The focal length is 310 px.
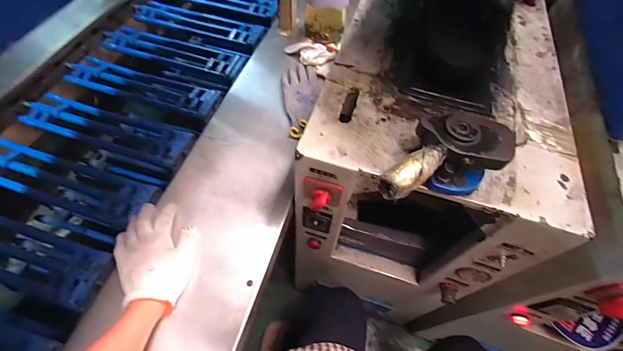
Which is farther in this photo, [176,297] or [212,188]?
[212,188]

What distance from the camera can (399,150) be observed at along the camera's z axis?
446 mm

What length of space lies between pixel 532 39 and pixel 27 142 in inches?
44.69

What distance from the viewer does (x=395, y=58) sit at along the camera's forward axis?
564 mm

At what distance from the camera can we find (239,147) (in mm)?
617

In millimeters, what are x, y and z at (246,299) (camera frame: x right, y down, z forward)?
(-101, 193, 479)

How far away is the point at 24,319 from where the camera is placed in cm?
46.3

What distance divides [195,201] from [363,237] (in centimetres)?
37.5

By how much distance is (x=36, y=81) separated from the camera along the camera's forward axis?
2.379 ft

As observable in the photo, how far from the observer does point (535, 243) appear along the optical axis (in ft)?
1.429

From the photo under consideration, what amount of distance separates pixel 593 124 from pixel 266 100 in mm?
612

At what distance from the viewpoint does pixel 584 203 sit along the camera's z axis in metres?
0.413

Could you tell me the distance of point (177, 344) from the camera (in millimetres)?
457

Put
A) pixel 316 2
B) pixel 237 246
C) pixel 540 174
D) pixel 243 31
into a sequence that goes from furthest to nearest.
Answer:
pixel 243 31 → pixel 316 2 → pixel 237 246 → pixel 540 174

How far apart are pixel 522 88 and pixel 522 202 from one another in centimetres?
24.4

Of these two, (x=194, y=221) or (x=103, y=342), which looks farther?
(x=194, y=221)

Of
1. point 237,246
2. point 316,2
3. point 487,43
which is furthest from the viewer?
point 316,2

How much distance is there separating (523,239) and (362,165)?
25.2cm

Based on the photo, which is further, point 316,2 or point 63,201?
point 316,2

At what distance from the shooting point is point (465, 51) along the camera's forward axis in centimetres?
56.1

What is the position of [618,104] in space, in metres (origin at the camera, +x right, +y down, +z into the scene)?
(0.522, -0.120, 0.521)

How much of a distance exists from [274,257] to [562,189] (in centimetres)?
43.9

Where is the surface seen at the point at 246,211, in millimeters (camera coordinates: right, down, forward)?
(-117, 65, 551)
